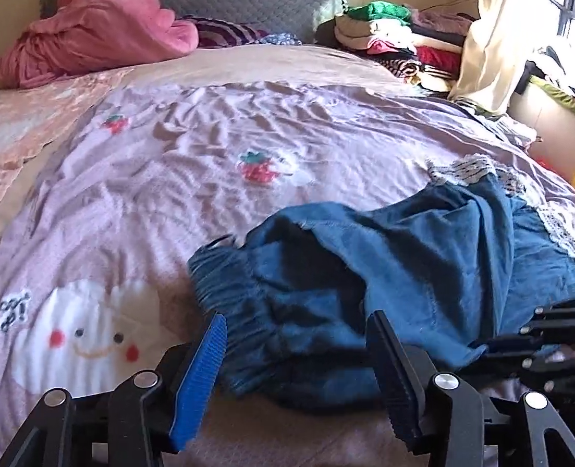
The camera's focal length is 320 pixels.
lens-to-pixel <360, 443> distance (centimetres)	17.5
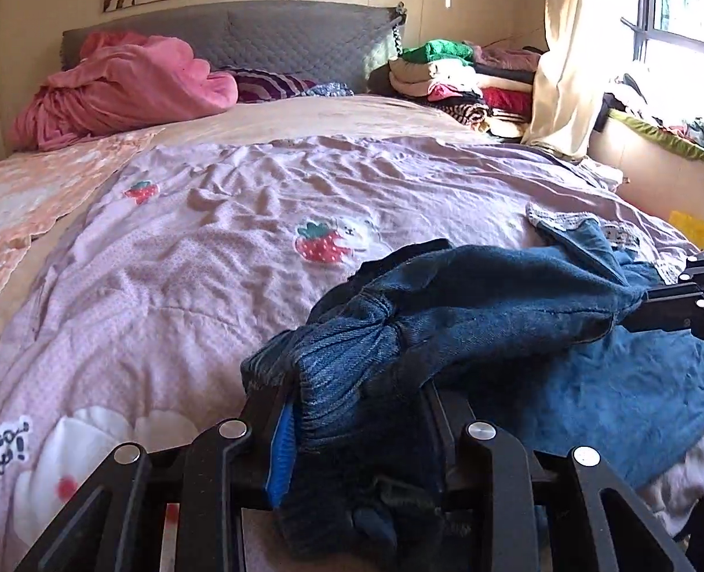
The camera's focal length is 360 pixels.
lens-to-pixel <478, 272> distance (centimetres)	12.1
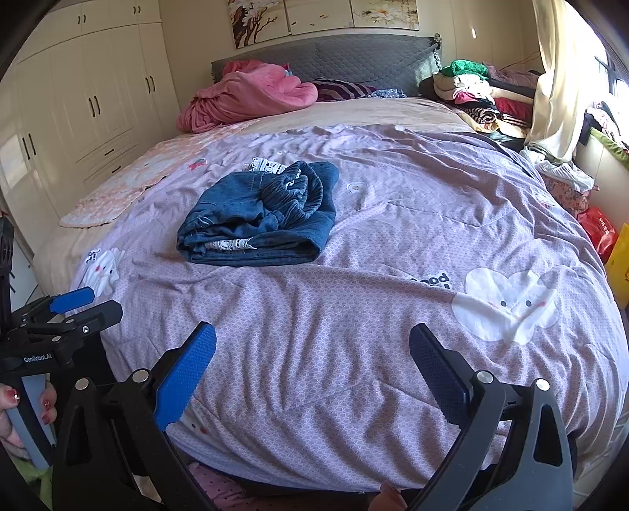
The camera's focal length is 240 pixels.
lens-to-pixel <212, 399> distance (centimetres)	17.3
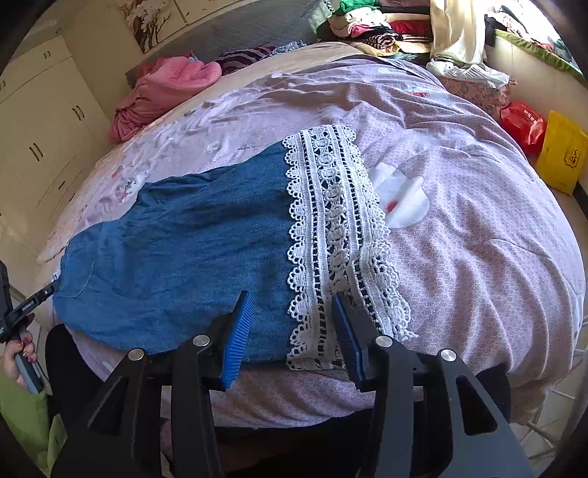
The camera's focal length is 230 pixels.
lens-to-pixel <229, 150> distance (centimetres)	32.3
